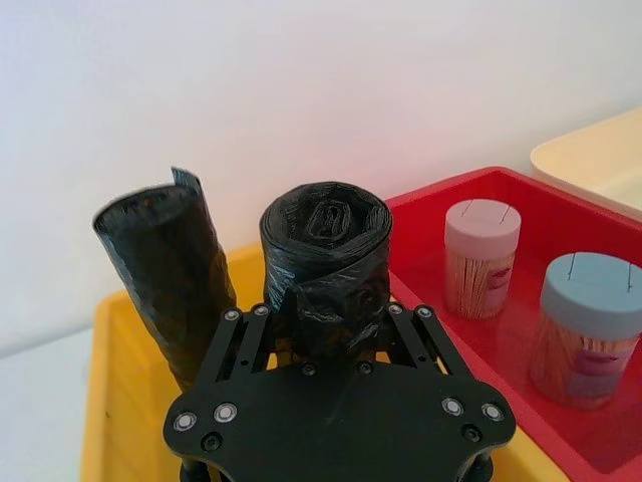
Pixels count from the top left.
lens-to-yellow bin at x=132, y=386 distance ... 26 centimeters.
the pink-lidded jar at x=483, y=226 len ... 9 centimeters.
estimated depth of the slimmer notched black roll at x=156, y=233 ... 16 centimeters.
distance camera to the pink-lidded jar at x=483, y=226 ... 27 centimeters.
